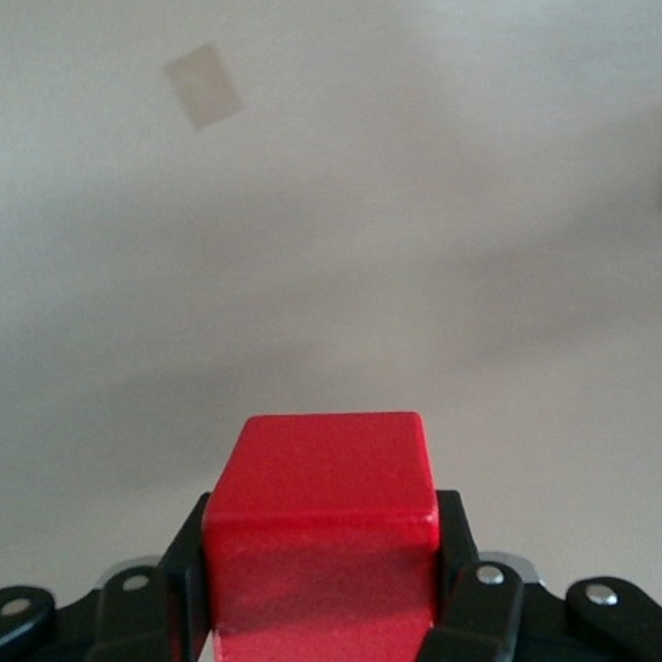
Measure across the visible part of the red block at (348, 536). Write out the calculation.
Physical size ≈ 4.8 cm
Edges: (205, 536), (437, 536)
Apparent size = 437 − 205 = 232 px
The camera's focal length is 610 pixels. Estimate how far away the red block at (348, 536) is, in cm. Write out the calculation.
Distance from the camera = focal length × physical size ÷ apparent size = 610 × 4.8 ÷ 232 = 12.6 cm
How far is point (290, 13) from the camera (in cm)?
25.0
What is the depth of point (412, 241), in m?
0.28
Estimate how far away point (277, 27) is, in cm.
25.1
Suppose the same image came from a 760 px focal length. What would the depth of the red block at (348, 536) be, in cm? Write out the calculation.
Distance from the camera = focal length × physical size ÷ apparent size = 760 × 4.8 ÷ 232 = 15.7 cm
